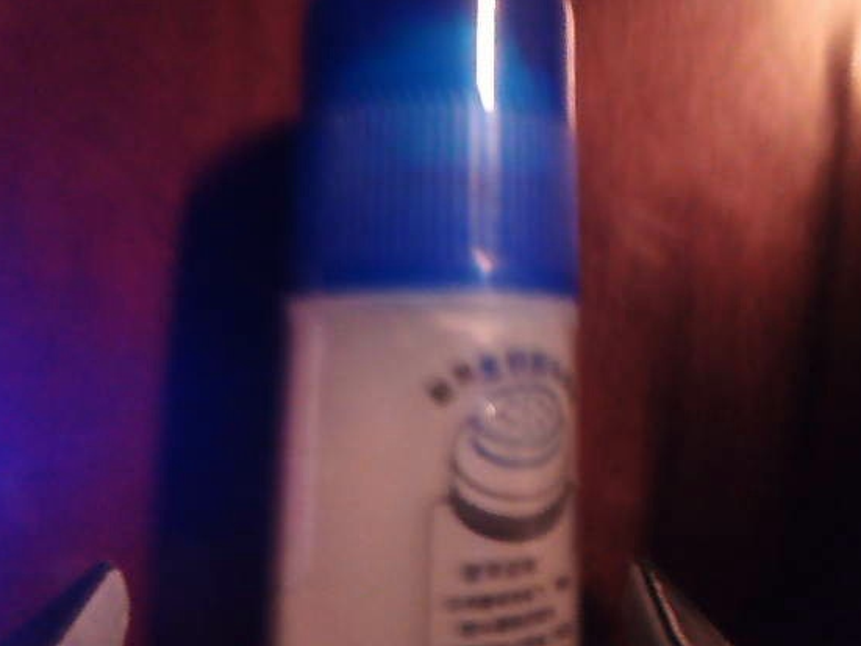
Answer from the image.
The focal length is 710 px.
1. Need to align with the blue cap at (436, 183): what's my horizontal and vertical correction? Use a full sentence.
For a straight-on approach to the blue cap at (436, 183), shift the end effector 0.008 m to the right and 0.048 m up.
2. For the tool to point directly at the liquid glue at (428, 556), does it move up or down in the camera picture? Use a full sentence.
In the wrist camera frame, the gripper points at the liquid glue at (428, 556) by going up.
3. To get my fingers lined up with the liquid glue at (428, 556), which way and how far do I move sideways? Use a full sentence.
Measured sideways from the fingers, the position of the liquid glue at (428, 556) is 0.007 m to the right.
